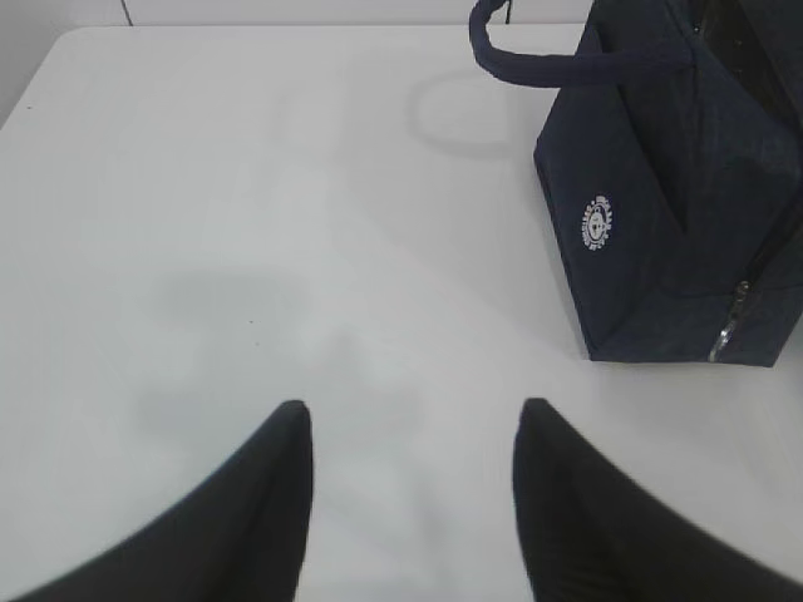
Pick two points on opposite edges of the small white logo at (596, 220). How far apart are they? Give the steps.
Actual size ≈ 3.5 cm
Edges: (594, 250), (599, 196)
Size in pixels = √((599 − 594)² + (250 − 196)²) = 54 px
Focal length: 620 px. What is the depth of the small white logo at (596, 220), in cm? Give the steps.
Distance = focal length × actual size ÷ size in pixels = 620 × 3.5 ÷ 54 = 40.2 cm
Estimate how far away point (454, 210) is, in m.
0.507
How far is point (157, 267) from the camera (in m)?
0.470
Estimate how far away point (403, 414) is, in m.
0.393
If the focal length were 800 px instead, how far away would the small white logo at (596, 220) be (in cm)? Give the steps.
Distance = focal length × actual size ÷ size in pixels = 800 × 3.5 ÷ 54 = 51.9 cm
